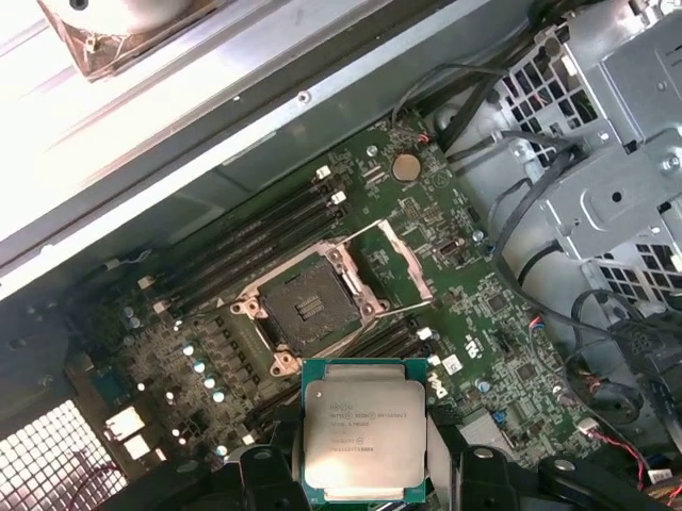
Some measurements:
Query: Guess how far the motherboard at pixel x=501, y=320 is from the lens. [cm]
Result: 32.2 centimetres
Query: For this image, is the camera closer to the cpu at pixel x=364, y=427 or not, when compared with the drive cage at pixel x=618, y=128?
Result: yep
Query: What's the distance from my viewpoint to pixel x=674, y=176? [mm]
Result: 236 millimetres
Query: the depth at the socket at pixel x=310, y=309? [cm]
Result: 31.5 centimetres
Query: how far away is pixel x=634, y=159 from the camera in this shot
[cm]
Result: 23.4 centimetres
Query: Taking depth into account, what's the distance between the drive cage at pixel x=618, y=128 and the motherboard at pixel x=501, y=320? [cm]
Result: 15.3 centimetres
